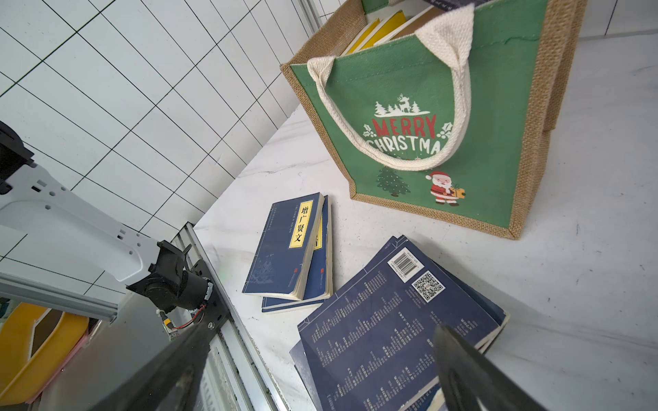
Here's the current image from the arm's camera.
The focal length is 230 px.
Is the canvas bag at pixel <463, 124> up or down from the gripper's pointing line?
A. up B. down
A
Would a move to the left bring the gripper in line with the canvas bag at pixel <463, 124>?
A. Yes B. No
B
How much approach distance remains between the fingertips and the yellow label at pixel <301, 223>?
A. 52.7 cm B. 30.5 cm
B
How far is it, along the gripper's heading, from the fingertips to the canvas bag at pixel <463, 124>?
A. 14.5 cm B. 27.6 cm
A
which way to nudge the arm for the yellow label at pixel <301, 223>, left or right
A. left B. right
A
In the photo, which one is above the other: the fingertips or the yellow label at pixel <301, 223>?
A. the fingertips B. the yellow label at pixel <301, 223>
B
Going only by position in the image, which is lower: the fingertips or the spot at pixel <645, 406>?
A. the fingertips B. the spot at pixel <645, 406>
B
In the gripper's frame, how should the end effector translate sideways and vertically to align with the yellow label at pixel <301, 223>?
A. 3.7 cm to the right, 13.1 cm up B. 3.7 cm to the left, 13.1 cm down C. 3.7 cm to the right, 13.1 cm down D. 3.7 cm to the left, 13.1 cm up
B
